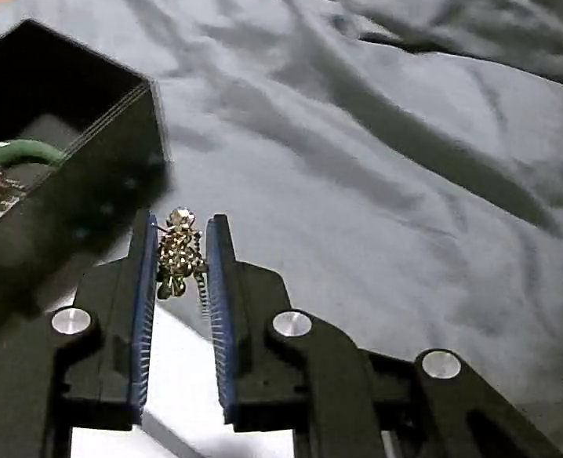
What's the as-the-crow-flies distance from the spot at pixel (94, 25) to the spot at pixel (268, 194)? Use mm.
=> 204
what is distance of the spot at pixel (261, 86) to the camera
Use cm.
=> 30.1
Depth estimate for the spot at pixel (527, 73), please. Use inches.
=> 12.0
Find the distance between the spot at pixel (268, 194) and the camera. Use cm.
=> 27.8
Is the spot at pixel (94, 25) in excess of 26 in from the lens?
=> No.
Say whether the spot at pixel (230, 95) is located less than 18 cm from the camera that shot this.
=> No.
